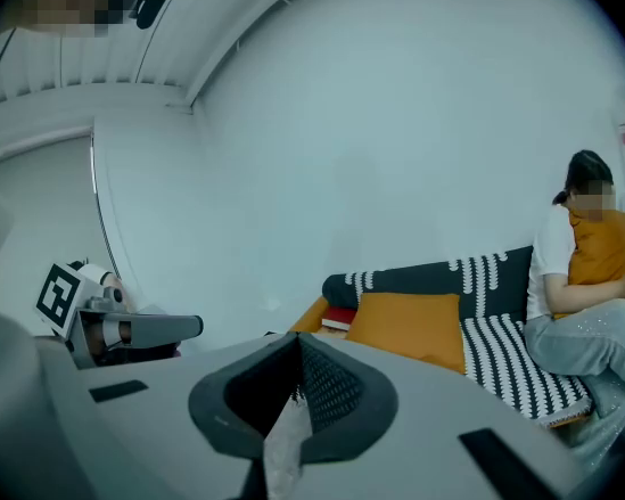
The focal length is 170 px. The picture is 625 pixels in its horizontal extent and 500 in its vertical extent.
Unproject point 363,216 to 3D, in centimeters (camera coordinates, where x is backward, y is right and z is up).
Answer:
(-95.9, 29.4, 18.7)

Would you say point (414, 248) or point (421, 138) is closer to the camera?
point (421, 138)

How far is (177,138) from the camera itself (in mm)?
1127

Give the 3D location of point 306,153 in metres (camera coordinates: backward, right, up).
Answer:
(-0.986, -0.028, 0.605)

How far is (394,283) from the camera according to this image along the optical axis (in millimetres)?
917

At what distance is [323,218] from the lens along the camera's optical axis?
1.08m

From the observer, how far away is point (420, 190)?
2.540ft

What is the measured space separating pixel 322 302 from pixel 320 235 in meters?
0.45

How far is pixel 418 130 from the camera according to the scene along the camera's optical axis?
680mm

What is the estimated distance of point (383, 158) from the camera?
0.81m

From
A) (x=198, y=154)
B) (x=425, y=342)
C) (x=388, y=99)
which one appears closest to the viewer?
(x=425, y=342)

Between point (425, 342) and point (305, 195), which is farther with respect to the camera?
point (305, 195)

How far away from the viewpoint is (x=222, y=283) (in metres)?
1.42

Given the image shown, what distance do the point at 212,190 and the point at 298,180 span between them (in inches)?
36.59

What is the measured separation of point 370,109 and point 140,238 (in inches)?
66.80

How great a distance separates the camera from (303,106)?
886 millimetres

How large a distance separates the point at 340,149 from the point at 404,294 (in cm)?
87.1

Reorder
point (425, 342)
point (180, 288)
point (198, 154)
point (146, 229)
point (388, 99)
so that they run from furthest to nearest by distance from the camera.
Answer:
point (198, 154)
point (180, 288)
point (146, 229)
point (388, 99)
point (425, 342)

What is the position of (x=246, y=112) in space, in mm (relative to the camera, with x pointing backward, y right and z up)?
(-1066, -499, 1085)

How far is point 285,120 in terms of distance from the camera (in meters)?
0.97

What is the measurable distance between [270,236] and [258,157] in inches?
24.22

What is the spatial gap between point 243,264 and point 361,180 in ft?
4.28
